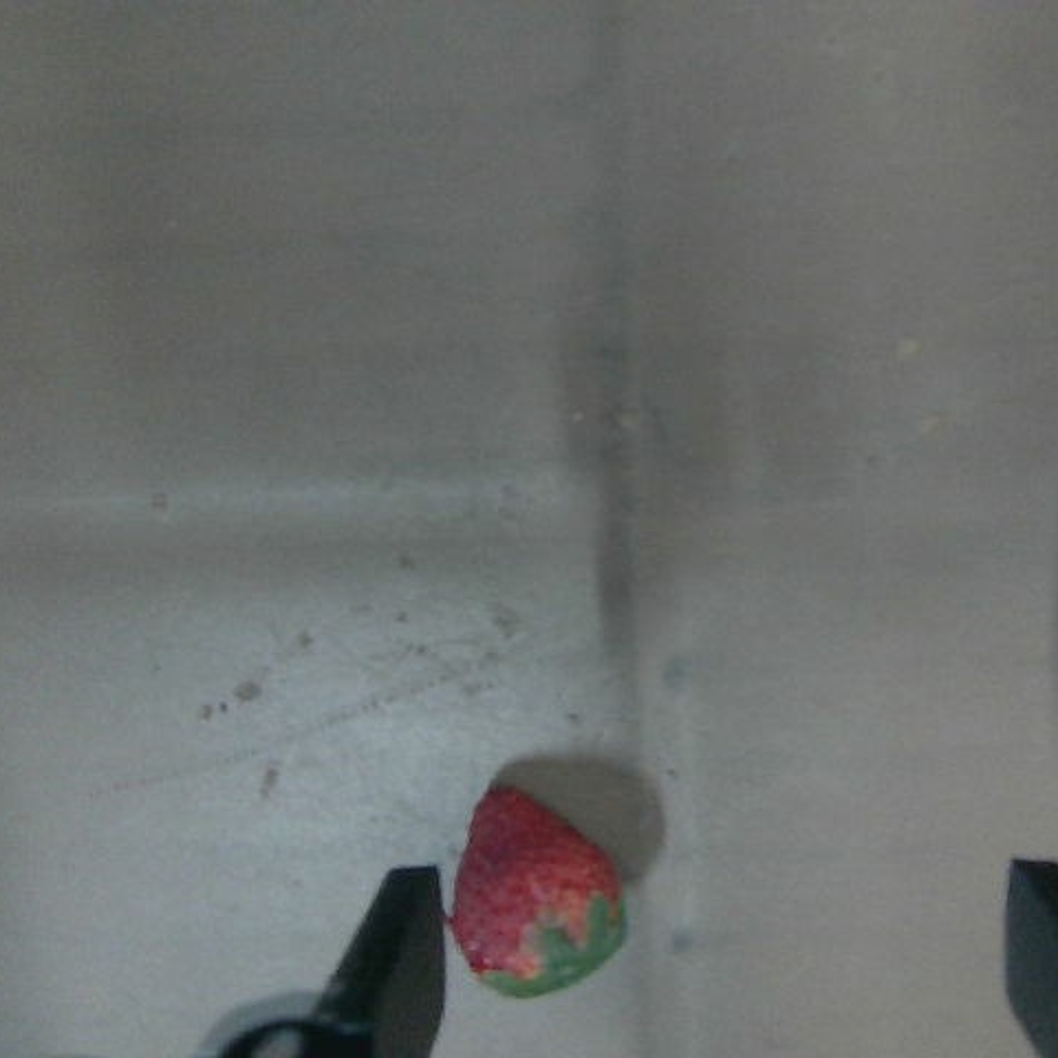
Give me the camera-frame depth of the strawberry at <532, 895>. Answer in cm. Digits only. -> 18.5
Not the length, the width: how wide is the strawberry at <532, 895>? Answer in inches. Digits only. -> 1.3
